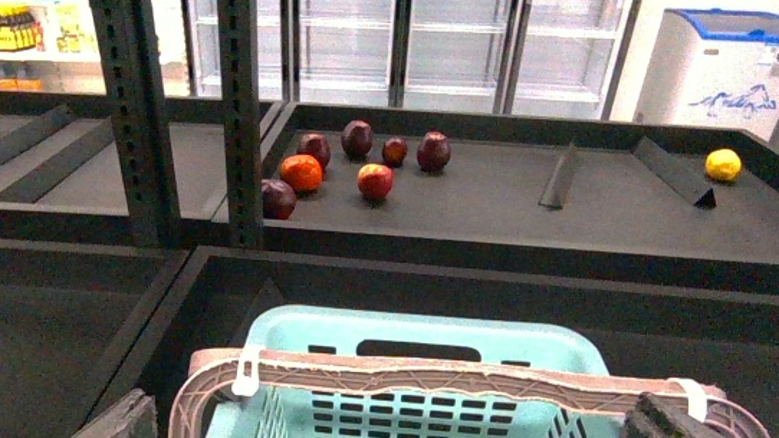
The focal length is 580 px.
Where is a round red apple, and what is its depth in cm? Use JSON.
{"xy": [374, 178], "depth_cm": 119.3}
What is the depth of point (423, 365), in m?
0.270
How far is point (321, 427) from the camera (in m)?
0.552
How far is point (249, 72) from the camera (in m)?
0.724
